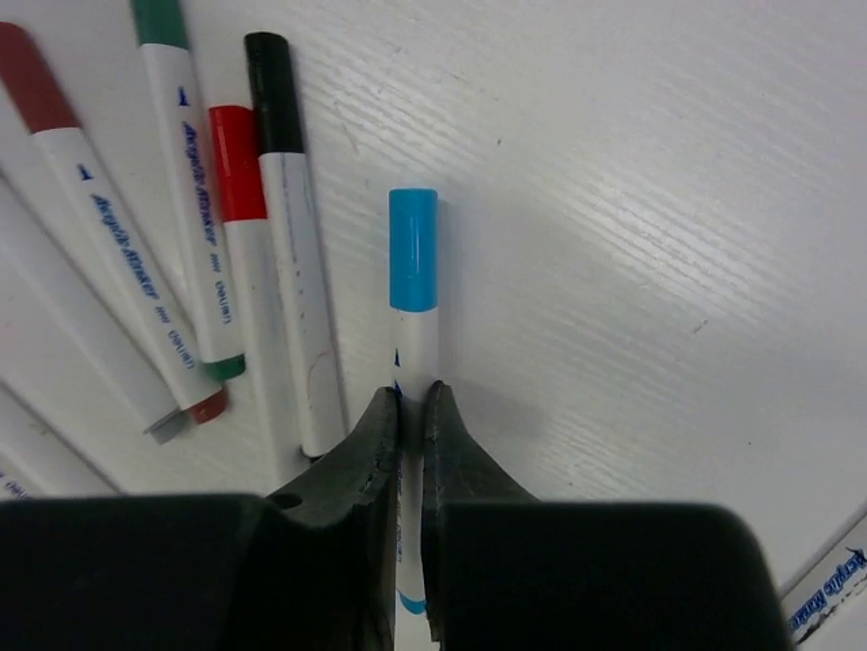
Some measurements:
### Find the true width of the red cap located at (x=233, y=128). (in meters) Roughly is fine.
roughly 0.01 meters

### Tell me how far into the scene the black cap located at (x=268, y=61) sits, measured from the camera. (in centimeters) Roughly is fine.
roughly 14 centimeters

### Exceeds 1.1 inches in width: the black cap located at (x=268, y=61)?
no

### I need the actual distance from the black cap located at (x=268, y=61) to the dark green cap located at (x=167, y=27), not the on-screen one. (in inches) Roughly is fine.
roughly 1 inch

